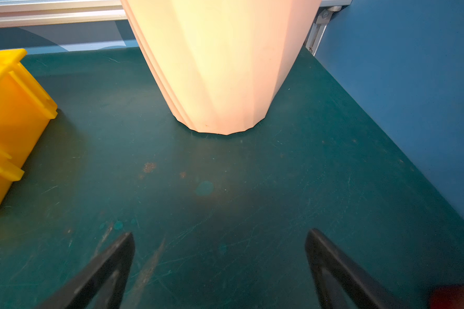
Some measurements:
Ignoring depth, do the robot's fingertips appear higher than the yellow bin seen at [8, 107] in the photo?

No.

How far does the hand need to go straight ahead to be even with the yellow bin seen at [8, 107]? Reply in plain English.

To be level with the yellow bin, the gripper must still advance 126 millimetres.

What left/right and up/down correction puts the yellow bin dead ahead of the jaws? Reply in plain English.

Relative to where the gripper currently aims, the yellow bin lies 228 millimetres left and 38 millimetres up.

